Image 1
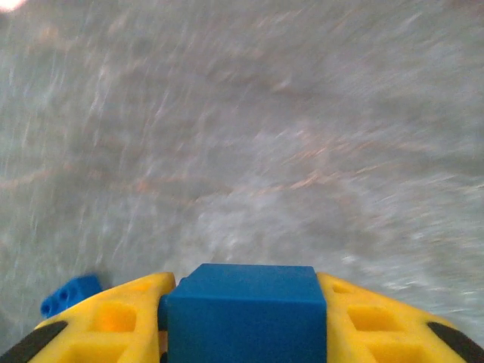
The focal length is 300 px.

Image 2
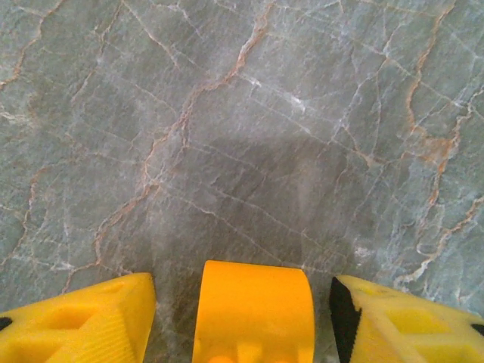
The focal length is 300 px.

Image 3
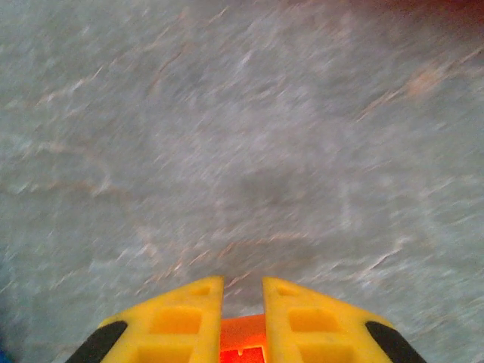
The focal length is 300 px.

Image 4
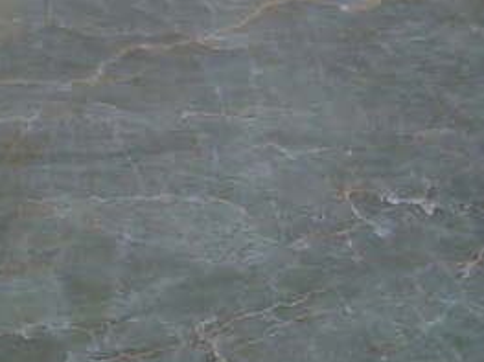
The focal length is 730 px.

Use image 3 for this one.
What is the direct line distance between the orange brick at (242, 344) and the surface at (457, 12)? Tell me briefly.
approx 16 cm

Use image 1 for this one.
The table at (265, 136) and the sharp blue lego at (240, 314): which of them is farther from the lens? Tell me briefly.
Looks like the table.

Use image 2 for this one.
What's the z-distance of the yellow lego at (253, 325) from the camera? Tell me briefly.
Looks like 8 cm.

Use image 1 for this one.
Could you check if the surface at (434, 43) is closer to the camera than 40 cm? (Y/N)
Y

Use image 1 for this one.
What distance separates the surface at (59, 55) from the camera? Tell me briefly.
About 26 cm.

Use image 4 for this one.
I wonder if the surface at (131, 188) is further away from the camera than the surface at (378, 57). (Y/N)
N

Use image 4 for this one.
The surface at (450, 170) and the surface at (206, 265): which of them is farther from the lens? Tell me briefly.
The surface at (450, 170).

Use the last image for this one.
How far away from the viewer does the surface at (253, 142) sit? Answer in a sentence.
That's 32 cm.

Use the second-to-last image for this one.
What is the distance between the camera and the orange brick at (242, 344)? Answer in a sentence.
That's 9 cm.

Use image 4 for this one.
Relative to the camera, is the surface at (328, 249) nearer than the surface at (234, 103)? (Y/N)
Y

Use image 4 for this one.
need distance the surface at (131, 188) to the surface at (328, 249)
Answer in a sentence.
It comes to 8 cm.

